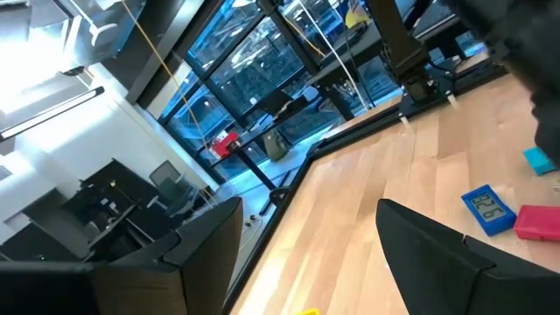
If the gripper was sweeping leftward in the camera view to line up with the light blue block at pixel x=541, y=164 and stopped now, which describes its error, overshot or stopped short? Overshot.
If the hand sits mid-frame, which side of it, left or right, has less room to spare because of the light blue block at pixel x=541, y=164? Right.
